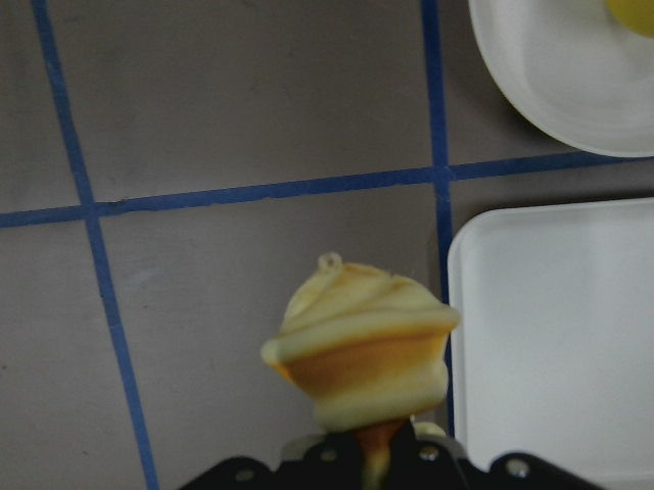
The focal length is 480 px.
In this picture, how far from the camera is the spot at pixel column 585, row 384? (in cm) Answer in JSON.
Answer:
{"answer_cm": 34.2}
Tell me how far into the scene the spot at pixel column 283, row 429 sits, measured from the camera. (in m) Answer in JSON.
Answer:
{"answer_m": 0.362}
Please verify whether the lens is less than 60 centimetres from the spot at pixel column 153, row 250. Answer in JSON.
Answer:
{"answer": true}
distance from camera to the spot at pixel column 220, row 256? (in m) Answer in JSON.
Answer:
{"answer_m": 0.330}
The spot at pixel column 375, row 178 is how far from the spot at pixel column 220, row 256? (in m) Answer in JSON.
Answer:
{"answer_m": 0.120}
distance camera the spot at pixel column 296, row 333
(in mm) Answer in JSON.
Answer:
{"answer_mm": 118}
